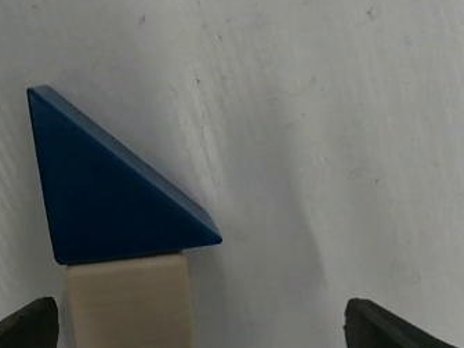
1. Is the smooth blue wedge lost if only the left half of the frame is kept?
no
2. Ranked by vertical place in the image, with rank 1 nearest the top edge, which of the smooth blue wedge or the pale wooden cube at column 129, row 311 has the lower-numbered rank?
the smooth blue wedge
